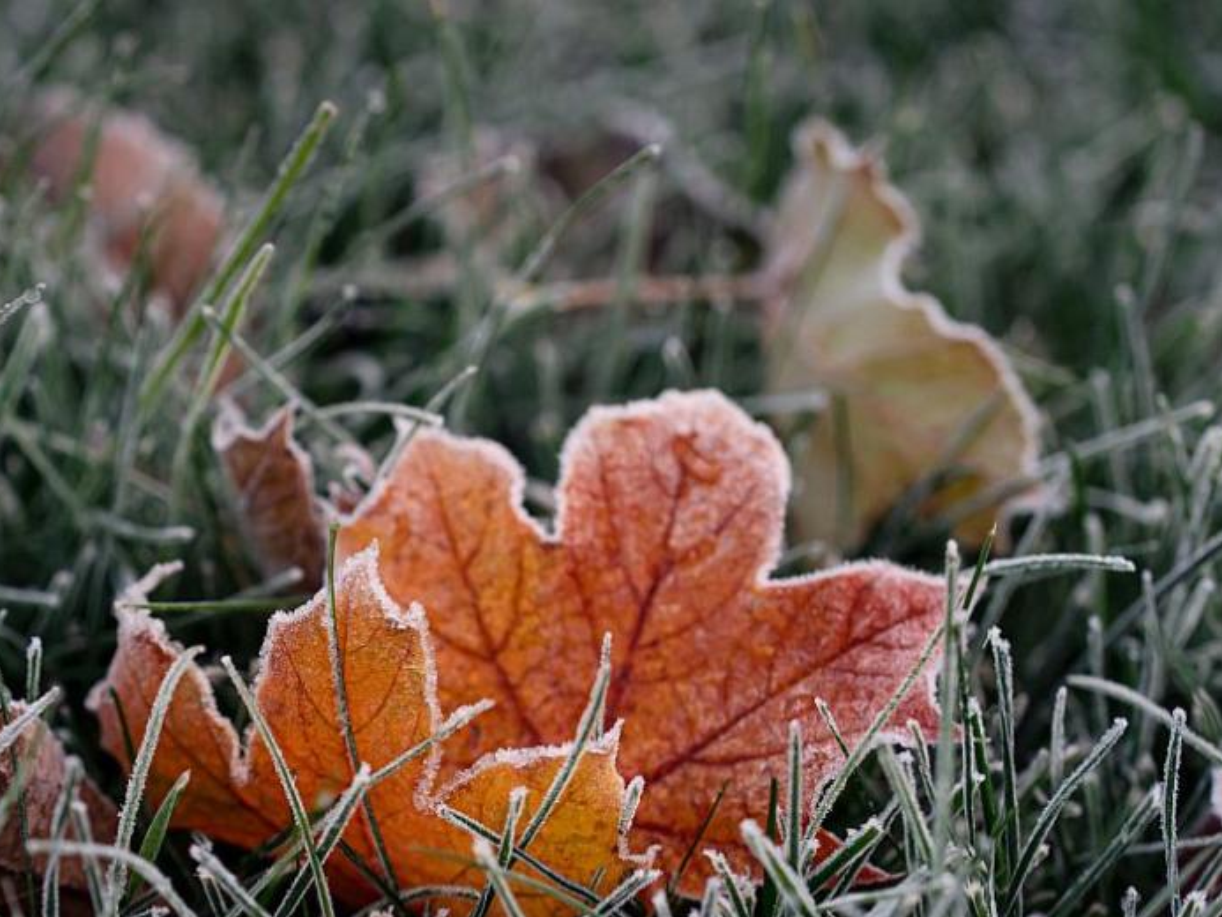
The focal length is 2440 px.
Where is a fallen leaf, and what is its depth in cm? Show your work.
Position in the image: (658, 609)
Edge pixels: (372, 492), (933, 730)
Apparent size = √((933 − 372)² + (730 − 492)²) = 609 px
Actual size ≈ 7.0 cm
Depth = focal length × actual size / apparent size = 2440 × 7.0 / 609 = 28.0 cm
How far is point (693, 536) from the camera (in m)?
0.284
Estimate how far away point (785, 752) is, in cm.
27.2
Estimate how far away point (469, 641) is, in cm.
28.2
